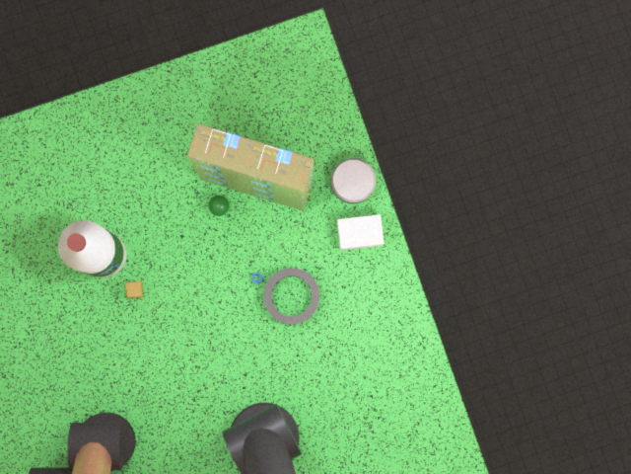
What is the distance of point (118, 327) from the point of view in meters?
2.52

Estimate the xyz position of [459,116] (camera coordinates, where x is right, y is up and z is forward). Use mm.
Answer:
(374, 313, 3448)

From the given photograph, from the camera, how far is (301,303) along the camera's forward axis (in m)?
2.53

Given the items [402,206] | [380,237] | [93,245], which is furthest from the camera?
[402,206]

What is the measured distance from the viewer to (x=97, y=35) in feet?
11.34

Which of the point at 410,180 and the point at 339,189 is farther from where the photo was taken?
the point at 410,180

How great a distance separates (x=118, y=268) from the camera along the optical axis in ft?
8.20

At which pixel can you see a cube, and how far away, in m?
[134, 289], 2.502 m

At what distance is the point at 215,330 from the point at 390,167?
104.9 centimetres

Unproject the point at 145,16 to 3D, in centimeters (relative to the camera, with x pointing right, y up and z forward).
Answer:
(-44.2, 57.3, 346.1)

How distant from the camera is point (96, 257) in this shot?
228.2cm

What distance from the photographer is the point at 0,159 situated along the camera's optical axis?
8.362 feet

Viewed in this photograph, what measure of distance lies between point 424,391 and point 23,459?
0.77m

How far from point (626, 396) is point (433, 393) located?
3.437ft

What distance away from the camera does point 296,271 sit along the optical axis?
251.3cm

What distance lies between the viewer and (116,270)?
2497 millimetres

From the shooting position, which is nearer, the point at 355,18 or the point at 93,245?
the point at 93,245

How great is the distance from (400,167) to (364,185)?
36.66 inches
